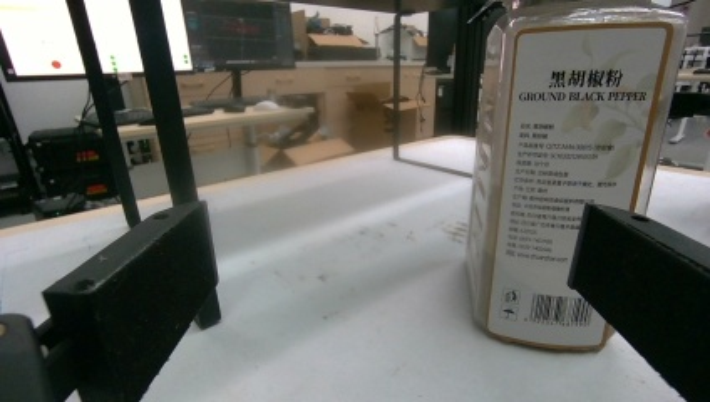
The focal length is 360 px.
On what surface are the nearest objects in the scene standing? On a white tabletop
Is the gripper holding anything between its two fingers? No, the gripper's fingers are open and nothing is held between them.
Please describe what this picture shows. The picture shows a white tabletop seen between two black gripper fingers, with a labelled container of ground black pepper on the right and a cluttered room with monitors and cardboard boxes in the background.
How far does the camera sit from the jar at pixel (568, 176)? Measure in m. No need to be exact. 0.16 meters
